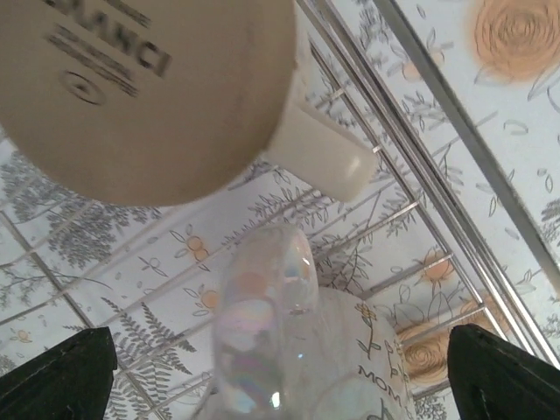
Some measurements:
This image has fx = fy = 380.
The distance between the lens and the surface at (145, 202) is 0.110 m.
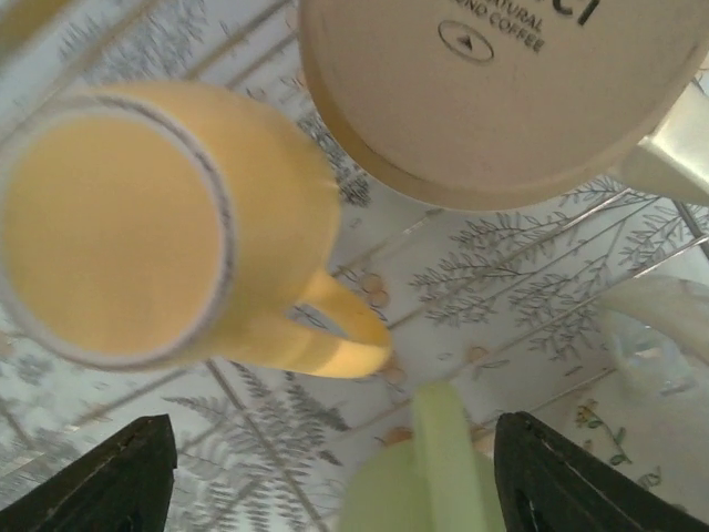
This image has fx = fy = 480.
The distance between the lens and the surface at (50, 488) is 0.061 m.
